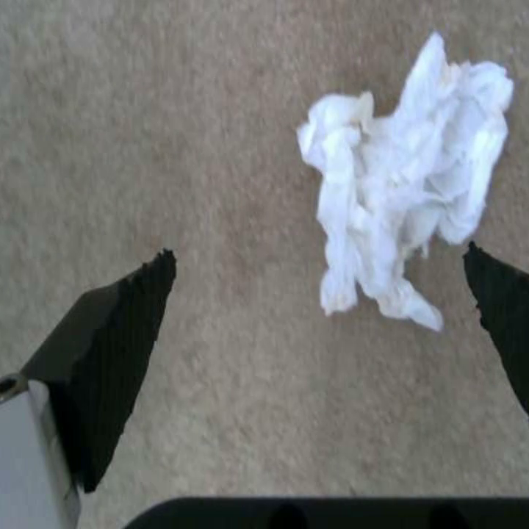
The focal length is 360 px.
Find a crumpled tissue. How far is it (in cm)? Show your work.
Position in the image: (402, 183)
Opposite edges: (298, 147), (484, 206)
Apparent size = √((484 − 298)² + (206 − 147)²) = 195 px
True size ≈ 8.2 cm
Depth = focal length × true size / apparent size = 360 × 8.2 / 195 = 15.1 cm
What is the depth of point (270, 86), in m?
0.185
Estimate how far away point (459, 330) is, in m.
0.165
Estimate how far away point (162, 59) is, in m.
0.197
